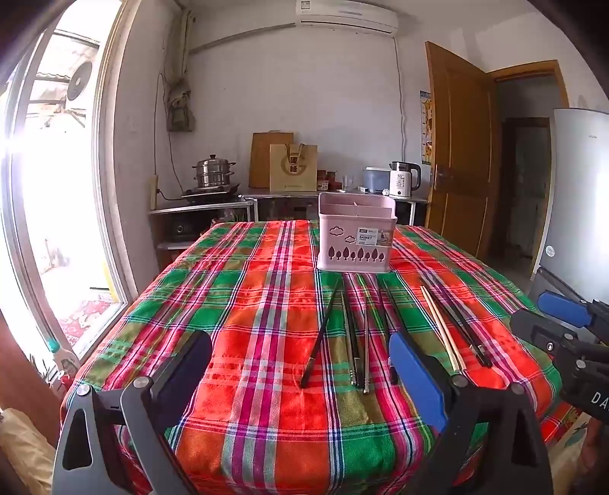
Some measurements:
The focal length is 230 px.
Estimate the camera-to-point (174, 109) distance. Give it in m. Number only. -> 1.30
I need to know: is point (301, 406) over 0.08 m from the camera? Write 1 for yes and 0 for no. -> 1
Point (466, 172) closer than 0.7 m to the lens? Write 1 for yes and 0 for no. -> 0
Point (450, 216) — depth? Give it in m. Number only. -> 1.42
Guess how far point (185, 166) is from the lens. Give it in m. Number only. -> 1.60
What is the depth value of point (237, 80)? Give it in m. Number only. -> 1.35
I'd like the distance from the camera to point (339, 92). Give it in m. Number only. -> 1.43
